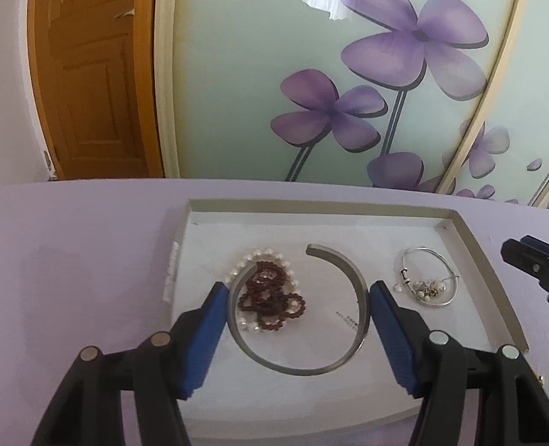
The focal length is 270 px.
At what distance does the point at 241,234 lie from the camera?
9.21 inches

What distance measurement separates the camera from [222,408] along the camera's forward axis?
0.14 metres

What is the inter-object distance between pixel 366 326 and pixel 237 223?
157 millimetres

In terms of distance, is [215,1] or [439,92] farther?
[439,92]

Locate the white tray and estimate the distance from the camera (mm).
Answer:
(314,207), 250 mm

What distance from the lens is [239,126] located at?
59.0cm

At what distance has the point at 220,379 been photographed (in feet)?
0.49

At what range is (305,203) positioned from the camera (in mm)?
246

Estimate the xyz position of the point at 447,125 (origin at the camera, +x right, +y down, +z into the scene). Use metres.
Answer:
(0.478, -0.277, 0.587)

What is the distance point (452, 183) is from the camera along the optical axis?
79.8 centimetres

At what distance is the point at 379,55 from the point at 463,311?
53.2cm

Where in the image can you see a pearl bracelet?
(258,253)

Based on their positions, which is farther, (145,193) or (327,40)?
(327,40)

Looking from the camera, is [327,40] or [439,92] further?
[439,92]

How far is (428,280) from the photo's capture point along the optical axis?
220 mm

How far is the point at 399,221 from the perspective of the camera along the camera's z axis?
0.26 m

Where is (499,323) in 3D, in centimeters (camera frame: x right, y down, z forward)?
(22.0, 10.3, 17.7)

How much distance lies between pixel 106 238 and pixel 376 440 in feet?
0.92

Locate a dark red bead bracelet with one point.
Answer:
[271,302]

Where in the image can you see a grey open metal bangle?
(296,369)

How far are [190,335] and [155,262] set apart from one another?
6.00 inches
